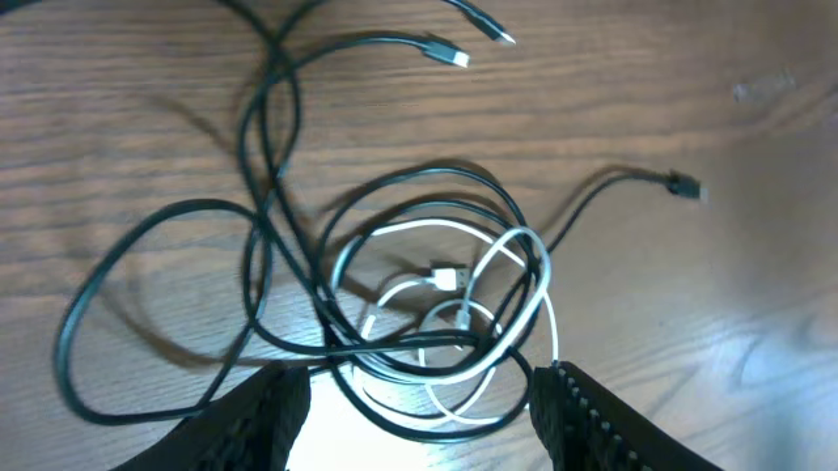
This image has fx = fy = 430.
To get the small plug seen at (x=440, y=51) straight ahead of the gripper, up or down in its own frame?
up

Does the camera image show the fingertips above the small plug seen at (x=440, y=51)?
no

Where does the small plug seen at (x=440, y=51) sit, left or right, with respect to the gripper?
right

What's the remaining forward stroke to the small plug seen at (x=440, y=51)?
about 8.4 in

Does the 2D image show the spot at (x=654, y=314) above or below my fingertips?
above

